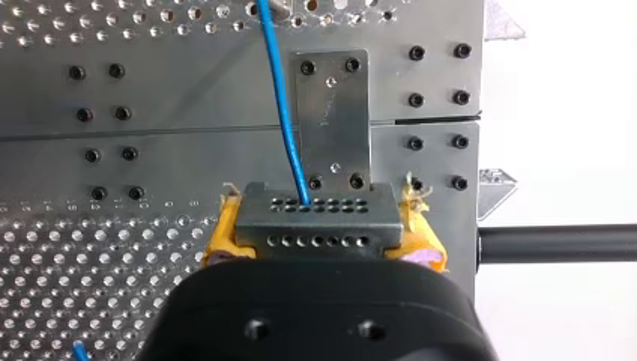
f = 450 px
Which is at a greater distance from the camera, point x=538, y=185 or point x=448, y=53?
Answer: Point x=538, y=185
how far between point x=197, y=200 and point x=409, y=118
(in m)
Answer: 0.172 m
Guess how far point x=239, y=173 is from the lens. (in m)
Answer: 0.340 m
